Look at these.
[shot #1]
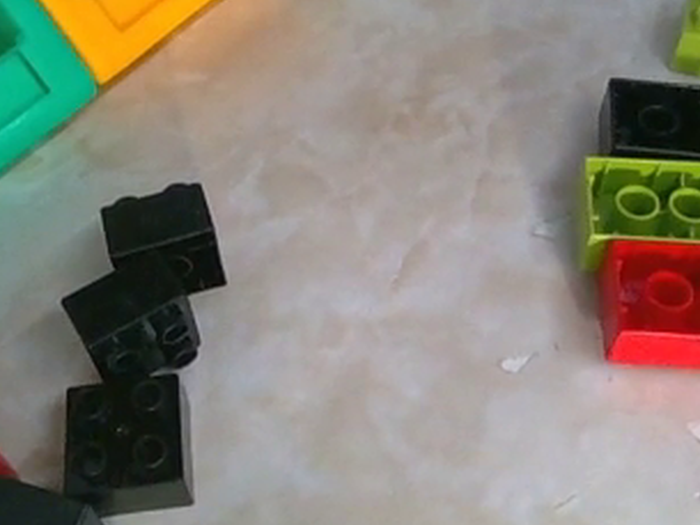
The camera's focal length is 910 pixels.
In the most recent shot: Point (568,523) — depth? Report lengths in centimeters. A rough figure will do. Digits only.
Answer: 25
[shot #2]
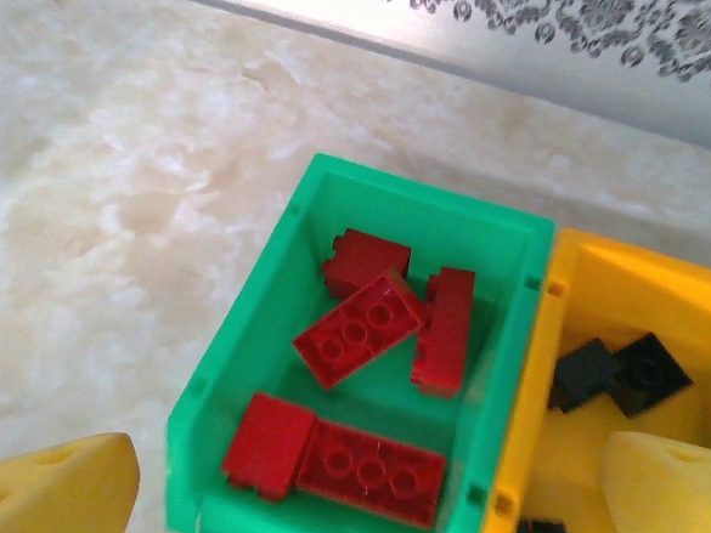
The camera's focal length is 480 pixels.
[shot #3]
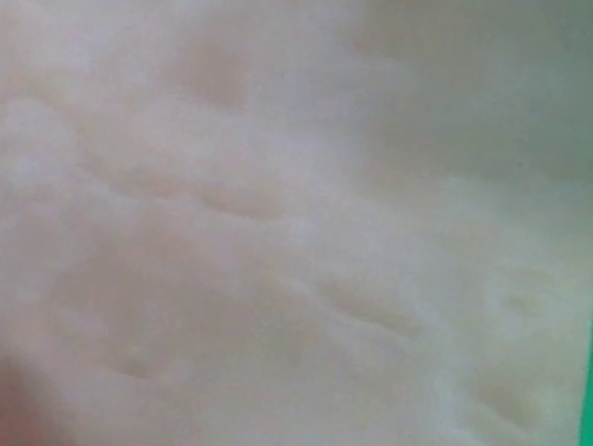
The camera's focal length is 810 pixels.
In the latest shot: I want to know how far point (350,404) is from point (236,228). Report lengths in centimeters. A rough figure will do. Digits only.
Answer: 5
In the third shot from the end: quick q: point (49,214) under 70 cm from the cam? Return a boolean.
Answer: True
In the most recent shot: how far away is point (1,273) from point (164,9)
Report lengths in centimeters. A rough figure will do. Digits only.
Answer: 8
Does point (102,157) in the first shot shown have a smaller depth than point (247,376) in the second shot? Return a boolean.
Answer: False
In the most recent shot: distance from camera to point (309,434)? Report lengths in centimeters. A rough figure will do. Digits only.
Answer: 18
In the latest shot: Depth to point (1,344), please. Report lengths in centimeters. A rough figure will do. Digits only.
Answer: 21
